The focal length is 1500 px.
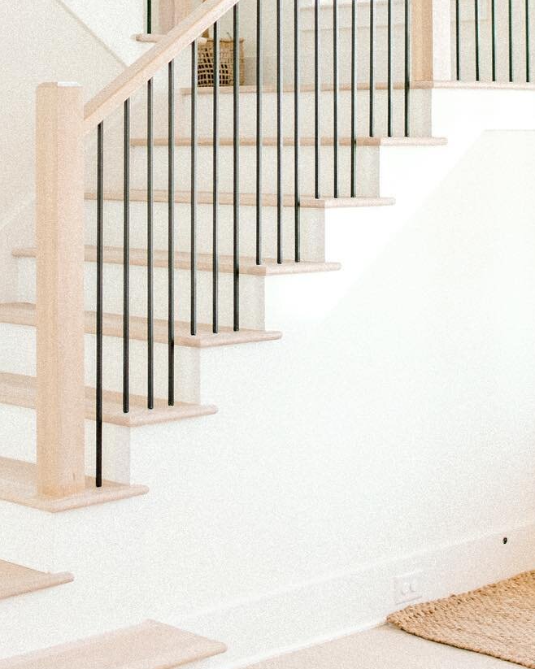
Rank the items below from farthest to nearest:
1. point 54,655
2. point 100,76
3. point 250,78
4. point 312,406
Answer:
point 250,78
point 100,76
point 312,406
point 54,655

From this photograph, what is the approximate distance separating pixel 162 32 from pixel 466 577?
85.5 inches

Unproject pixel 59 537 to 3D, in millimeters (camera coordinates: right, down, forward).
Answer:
(-477, 463, 3499)

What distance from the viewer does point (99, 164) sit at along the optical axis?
348 cm

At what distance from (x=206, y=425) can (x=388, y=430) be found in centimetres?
71

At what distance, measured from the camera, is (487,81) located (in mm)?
4558

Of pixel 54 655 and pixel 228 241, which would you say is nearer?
pixel 54 655

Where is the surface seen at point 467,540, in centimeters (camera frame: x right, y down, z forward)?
(60, 61, 458)

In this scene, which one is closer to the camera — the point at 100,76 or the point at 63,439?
the point at 63,439

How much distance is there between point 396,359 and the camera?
14.2 ft

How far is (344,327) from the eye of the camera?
163 inches

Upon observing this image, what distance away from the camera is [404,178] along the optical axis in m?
4.32

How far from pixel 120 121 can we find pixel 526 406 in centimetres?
166

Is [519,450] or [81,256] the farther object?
[519,450]

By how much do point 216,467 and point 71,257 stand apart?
70 cm

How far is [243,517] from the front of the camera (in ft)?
12.8

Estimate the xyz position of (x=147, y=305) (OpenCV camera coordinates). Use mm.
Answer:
(-315, -77, 3952)

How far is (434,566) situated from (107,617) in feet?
3.95

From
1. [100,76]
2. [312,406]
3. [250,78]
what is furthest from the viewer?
[250,78]

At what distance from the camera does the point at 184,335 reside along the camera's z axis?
152 inches

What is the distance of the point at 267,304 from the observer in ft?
12.9

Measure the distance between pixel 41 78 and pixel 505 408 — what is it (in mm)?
1850

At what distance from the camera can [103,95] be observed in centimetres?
354
